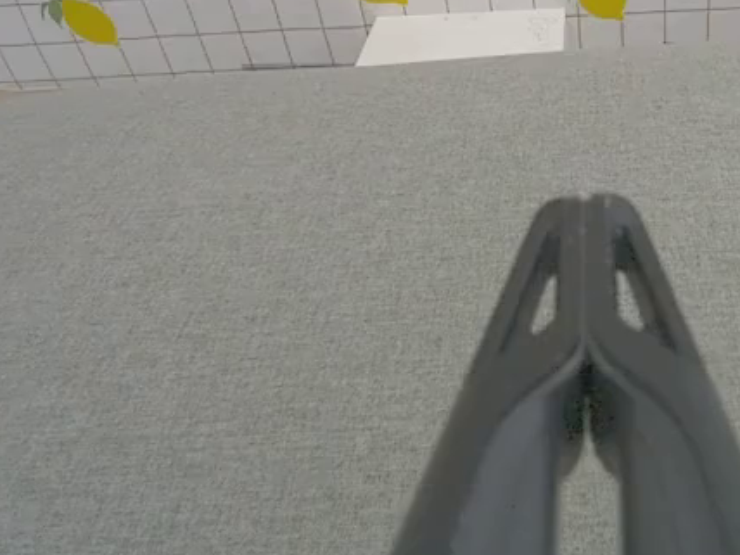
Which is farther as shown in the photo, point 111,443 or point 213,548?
point 111,443

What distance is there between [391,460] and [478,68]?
0.236m

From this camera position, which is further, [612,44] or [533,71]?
[612,44]

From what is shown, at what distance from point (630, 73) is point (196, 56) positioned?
2.523ft

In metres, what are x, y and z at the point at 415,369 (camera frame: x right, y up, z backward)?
(0.015, -0.029, -0.285)

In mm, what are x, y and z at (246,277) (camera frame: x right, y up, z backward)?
(-45, 1, -340)

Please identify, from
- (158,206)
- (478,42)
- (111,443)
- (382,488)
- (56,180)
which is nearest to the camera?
(382,488)

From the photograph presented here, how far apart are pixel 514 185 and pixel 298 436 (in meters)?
0.132

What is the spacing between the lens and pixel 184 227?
37.5cm

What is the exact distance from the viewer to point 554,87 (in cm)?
40.1

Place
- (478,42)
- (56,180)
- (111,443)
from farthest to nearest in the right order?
1. (478,42)
2. (56,180)
3. (111,443)

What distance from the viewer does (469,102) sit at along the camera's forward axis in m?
0.404

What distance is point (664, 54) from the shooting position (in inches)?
16.07

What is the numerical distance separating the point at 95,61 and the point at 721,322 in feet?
3.264

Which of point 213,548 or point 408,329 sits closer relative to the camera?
point 213,548

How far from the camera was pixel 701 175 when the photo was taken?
32.0 centimetres

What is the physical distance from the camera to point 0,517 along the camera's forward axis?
28.7 cm

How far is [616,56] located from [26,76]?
3.006 feet

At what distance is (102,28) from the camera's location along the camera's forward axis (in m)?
1.072

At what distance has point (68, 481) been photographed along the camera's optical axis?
0.952 ft

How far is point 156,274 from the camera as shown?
356mm

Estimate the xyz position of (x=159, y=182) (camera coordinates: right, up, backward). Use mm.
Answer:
(-92, 44, -405)

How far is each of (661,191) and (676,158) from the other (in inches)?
0.93
